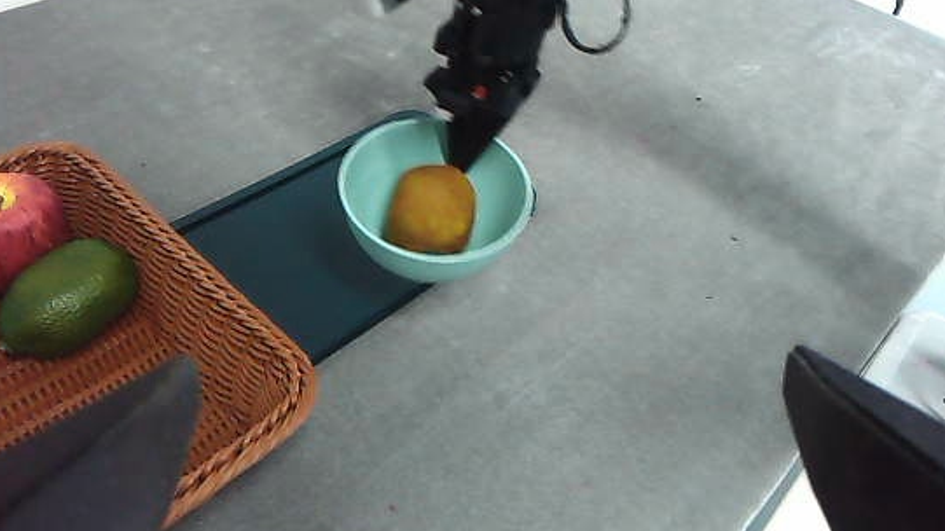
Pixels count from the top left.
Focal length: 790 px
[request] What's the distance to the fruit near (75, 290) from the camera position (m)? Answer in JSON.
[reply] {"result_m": 0.460}
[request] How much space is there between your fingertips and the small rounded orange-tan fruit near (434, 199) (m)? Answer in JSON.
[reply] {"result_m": 0.424}
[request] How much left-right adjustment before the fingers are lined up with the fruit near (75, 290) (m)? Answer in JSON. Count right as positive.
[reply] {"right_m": -0.243}
